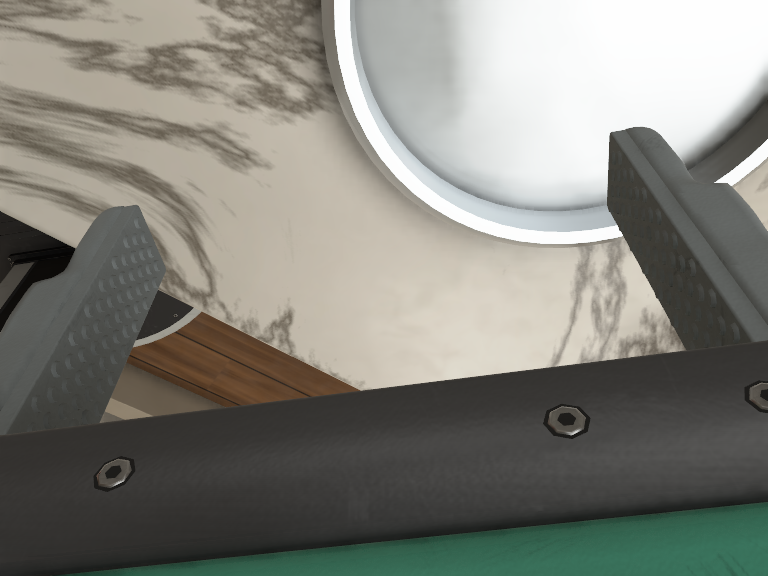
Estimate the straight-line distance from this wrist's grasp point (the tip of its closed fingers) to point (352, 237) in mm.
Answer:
364

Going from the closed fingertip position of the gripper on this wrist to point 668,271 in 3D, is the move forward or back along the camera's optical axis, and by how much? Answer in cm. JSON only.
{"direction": "back", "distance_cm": 3.9}

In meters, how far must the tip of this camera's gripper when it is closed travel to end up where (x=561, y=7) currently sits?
0.321

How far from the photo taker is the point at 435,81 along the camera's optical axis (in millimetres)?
449

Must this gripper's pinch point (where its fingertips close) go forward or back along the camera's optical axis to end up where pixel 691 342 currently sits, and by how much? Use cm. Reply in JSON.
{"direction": "back", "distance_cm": 4.6}

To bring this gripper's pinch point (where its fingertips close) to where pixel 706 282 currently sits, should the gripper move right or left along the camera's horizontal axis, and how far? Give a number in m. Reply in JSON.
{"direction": "right", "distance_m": 0.054}

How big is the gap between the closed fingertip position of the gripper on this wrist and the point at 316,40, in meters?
0.309

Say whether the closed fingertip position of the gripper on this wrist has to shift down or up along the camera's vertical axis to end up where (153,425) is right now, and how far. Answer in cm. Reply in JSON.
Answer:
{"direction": "down", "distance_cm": 3.7}

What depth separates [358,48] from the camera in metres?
0.433

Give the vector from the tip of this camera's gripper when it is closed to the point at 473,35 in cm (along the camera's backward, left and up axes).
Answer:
(-26.8, -6.0, 14.1)

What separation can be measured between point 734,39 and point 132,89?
396mm

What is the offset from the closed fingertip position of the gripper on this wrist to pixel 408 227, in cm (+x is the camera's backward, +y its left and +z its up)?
(-35.7, -2.1, 2.6)

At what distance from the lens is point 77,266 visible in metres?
0.142

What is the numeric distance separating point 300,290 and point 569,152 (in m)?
0.236

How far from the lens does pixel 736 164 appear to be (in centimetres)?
45.8

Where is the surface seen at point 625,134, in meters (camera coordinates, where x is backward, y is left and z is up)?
(-0.150, -0.054, 0.034)

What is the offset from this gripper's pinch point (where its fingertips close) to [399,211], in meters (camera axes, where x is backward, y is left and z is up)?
(-0.349, -0.014, 0.038)

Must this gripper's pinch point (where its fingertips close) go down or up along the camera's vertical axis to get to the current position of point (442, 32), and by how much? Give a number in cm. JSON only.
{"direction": "up", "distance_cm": 14.2}

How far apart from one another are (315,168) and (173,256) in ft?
0.459

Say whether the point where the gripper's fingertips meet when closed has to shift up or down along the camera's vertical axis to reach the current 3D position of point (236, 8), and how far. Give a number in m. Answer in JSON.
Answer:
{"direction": "up", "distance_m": 0.155}
